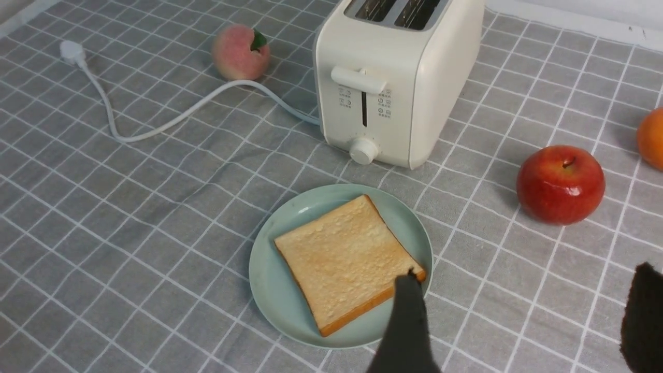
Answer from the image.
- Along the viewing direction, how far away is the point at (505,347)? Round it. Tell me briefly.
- Approximately 42 centimeters.
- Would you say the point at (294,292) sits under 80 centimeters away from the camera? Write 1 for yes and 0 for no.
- 1
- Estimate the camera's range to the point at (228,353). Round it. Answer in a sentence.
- The camera is 45 centimeters from the point at (228,353).
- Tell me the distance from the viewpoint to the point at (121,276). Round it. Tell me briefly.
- Approximately 51 centimeters.
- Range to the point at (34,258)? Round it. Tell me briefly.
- Depth: 53 centimeters.
